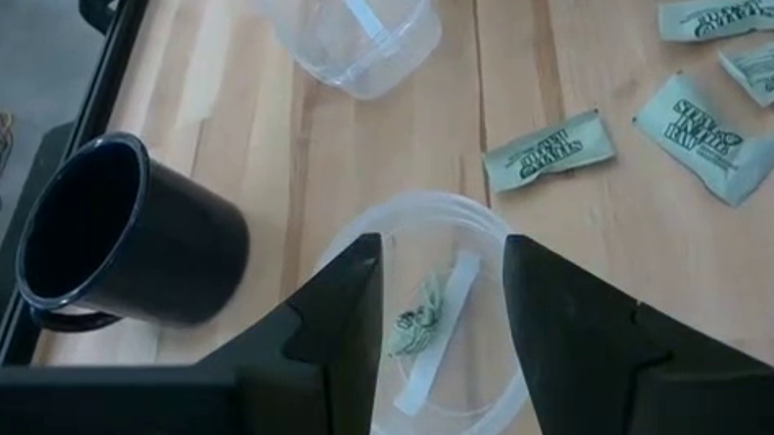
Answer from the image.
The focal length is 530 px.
Suppose the arm on whichever side of the frame is closer handles the black cup. Is that the left-side arm?
[A] no [B] yes
Answer: B
If the black cup got shoved away from the stray packet at column 730, row 159, would it move to the right from the camera's view?
[A] no [B] yes
Answer: A
Which of the black cup or the stray packet at column 730, row 159 leaves more empty space between itself and the top of the image?
[A] the black cup [B] the stray packet
Answer: A
If a printer prints this photo starting from its top edge, which of the black cup or the stray packet at column 730, row 159 gets printed first?
[A] the black cup [B] the stray packet
Answer: B
